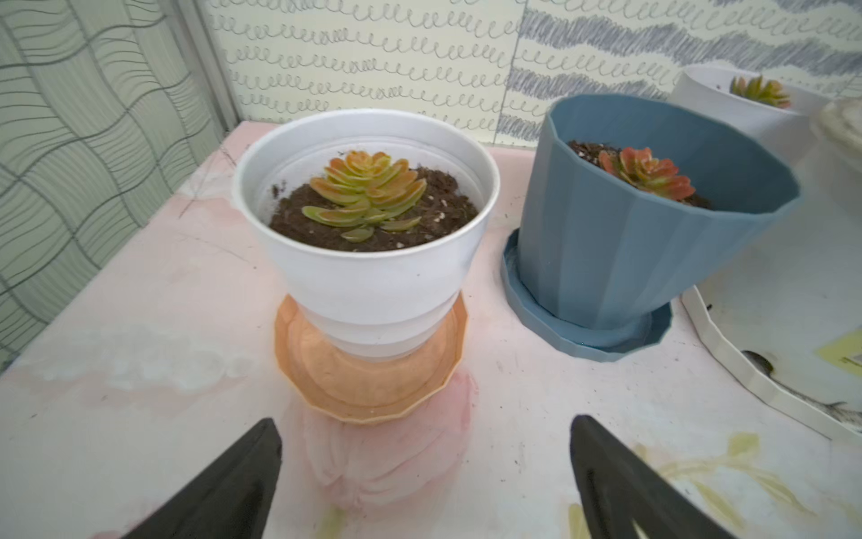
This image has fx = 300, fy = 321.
The vertical component of the succulent seen at [369, 196]'s offset from the gripper axis, in the wrist image, is 1.8 inches up.
The along-axis distance from the fingertips to the succulent seen at [369, 196] works out to 3.7 inches.
The scene depth at the white tray seen at [737, 368] is 8.7 inches.
The left/right displacement of the succulent seen at [369, 196] relative to the tool tip is 1.2 inches left.
Relative to the gripper, the white tray seen at [737, 368] is on the right.
